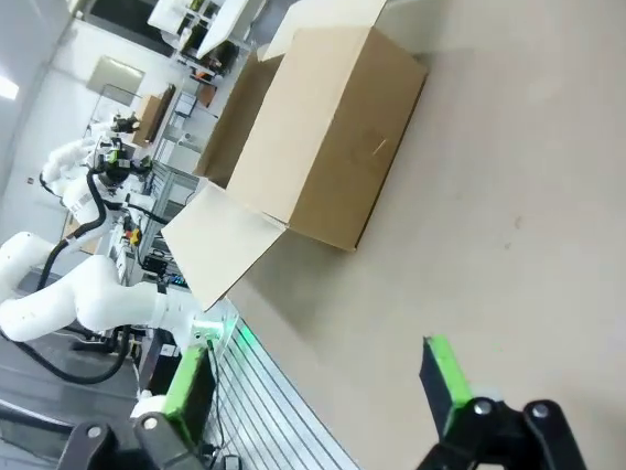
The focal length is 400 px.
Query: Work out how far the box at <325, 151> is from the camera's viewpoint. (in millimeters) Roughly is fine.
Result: 420 millimeters
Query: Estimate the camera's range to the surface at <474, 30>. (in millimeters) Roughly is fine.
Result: 417 millimeters
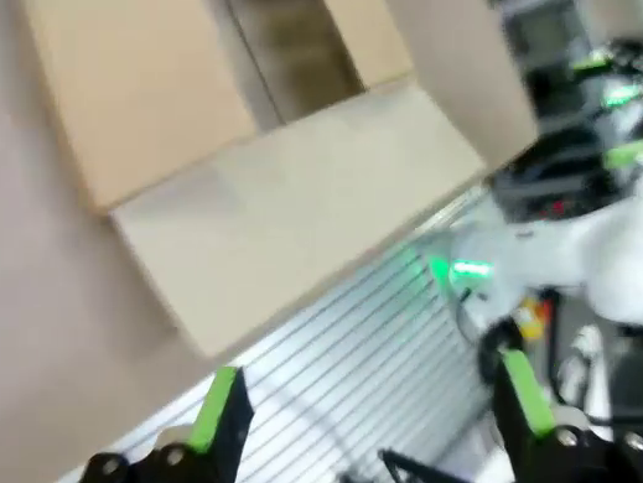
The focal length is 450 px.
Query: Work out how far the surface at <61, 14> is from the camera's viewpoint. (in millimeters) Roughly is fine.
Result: 262 millimeters
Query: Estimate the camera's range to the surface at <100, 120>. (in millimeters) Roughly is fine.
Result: 282 millimeters
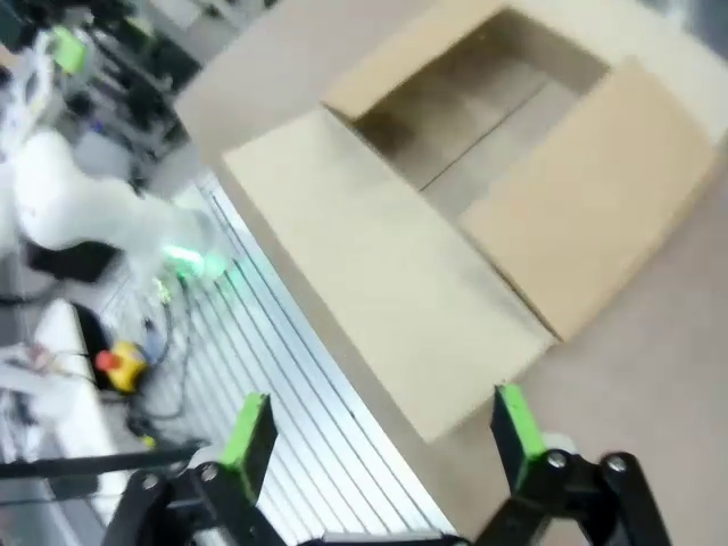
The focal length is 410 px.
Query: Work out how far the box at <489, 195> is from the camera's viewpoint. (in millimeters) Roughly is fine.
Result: 304 millimeters
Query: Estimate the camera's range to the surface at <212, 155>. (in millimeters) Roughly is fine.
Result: 630 millimeters
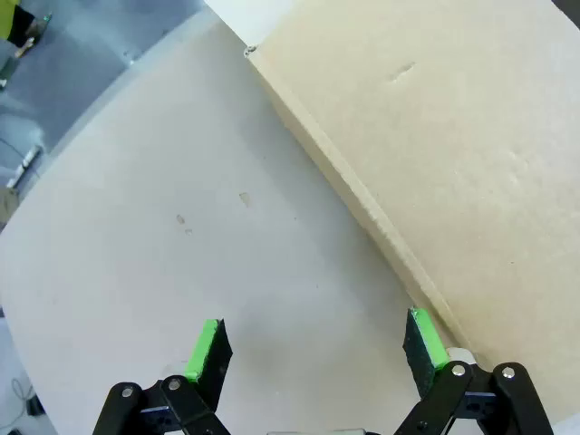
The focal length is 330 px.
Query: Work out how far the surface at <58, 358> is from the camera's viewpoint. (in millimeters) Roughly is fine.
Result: 243 millimeters
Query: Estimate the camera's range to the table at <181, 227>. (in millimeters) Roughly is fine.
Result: 253 millimeters
